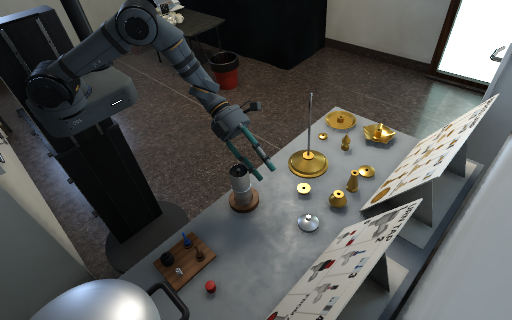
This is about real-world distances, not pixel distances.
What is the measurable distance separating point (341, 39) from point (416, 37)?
81.4 centimetres

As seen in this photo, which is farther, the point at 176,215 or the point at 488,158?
the point at 176,215

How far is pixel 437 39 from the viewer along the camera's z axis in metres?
2.710

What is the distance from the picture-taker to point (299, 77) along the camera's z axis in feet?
10.177

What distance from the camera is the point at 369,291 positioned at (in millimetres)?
748

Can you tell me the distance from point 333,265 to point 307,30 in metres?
2.976

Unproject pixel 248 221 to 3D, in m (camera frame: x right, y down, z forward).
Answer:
(-0.023, 0.191, 0.935)

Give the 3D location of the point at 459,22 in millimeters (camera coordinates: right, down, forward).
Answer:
(1709, -1155, 2521)

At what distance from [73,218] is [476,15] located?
3.403m

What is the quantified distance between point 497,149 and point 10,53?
1.662 m

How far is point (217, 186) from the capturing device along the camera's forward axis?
6.914ft

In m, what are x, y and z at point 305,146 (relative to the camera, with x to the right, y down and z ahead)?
(0.192, -0.052, 1.162)

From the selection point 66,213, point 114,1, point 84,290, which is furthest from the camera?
point 114,1

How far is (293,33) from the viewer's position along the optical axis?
300.9 cm

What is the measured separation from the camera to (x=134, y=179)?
1420 millimetres

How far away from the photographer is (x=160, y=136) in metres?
2.587

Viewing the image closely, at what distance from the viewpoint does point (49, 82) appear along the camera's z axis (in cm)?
72.6

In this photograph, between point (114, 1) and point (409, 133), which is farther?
point (114, 1)

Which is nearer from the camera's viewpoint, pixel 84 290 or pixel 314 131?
pixel 84 290

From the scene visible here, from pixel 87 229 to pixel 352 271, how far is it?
6.180ft

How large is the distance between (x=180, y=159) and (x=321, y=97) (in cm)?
140.7

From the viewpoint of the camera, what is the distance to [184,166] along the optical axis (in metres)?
2.287

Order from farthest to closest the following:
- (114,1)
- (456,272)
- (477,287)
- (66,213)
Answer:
(114,1) > (66,213) > (456,272) > (477,287)
